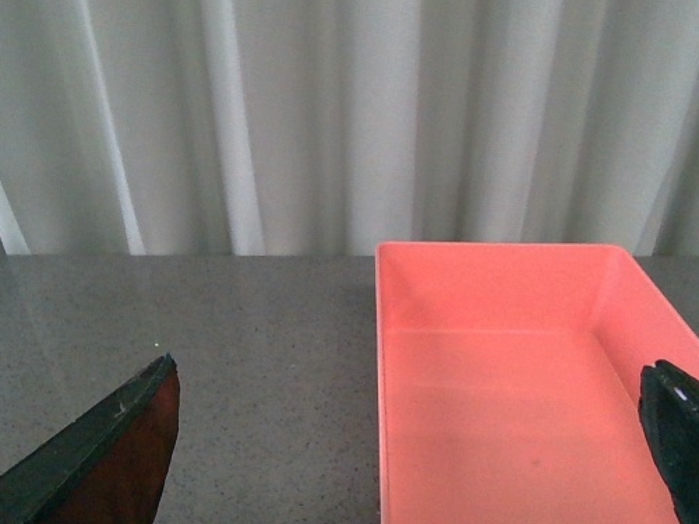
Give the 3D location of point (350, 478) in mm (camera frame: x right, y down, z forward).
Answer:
(1, 163, 420)

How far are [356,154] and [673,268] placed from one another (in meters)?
0.416

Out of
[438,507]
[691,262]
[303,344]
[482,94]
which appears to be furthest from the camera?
[691,262]

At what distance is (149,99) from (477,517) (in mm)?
542

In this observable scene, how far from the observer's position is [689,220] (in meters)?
0.706

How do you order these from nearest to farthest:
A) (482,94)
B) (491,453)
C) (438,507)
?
(438,507), (491,453), (482,94)

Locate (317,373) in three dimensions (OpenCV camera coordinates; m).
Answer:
(-0.030, 0.104, 0.523)

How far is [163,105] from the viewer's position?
64.5 centimetres

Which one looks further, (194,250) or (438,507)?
(194,250)

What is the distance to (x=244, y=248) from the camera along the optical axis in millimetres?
732

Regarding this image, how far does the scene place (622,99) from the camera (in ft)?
2.026

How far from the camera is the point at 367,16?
57.2cm

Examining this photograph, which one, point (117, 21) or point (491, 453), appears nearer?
point (491, 453)

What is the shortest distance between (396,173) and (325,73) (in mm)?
141

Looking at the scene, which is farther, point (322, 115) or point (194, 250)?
point (194, 250)

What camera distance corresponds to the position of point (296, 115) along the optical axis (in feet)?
2.100

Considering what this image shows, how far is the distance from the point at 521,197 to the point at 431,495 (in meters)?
0.380

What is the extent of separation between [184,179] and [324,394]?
13.98 inches

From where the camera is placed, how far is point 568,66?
23.61 inches

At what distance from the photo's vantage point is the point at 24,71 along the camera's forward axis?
2.046 feet

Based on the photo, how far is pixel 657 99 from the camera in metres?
0.595

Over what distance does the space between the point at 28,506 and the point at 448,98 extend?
24.58 inches

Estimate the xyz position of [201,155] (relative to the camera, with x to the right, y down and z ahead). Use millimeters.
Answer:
(-185, -133, 692)
